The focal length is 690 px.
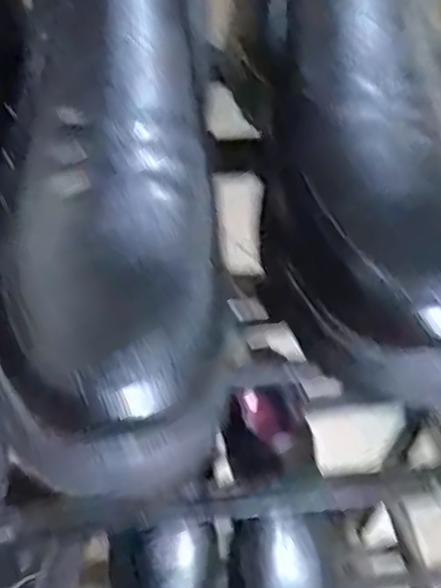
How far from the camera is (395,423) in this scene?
848 millimetres

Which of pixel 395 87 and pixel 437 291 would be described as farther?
pixel 395 87

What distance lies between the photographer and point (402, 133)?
11.12 inches

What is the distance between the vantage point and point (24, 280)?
0.880 ft

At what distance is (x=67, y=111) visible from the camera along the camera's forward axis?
25.9 cm

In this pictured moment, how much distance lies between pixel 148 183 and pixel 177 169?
1.2 centimetres

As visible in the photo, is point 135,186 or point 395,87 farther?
point 395,87

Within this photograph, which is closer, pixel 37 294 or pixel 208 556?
pixel 37 294

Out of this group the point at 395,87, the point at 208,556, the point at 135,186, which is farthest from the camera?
the point at 208,556

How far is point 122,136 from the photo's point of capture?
251 millimetres

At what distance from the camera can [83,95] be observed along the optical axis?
10.11 inches

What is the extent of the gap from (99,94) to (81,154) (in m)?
0.024

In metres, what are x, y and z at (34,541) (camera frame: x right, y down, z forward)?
(-0.147, 0.194, 0.547)

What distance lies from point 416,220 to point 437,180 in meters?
0.018

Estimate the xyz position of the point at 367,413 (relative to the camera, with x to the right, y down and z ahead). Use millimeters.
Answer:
(173, 140, 832)

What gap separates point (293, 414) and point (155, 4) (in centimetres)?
48.5

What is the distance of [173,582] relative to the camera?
2.018ft

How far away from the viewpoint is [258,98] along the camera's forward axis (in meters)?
0.345

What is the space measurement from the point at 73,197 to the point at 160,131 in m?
0.040

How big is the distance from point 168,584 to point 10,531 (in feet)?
0.650

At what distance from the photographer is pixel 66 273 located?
263 millimetres

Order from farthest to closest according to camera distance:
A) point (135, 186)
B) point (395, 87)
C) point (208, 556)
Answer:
point (208, 556) → point (395, 87) → point (135, 186)

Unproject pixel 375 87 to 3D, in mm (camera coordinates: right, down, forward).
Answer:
(63, -84, 276)
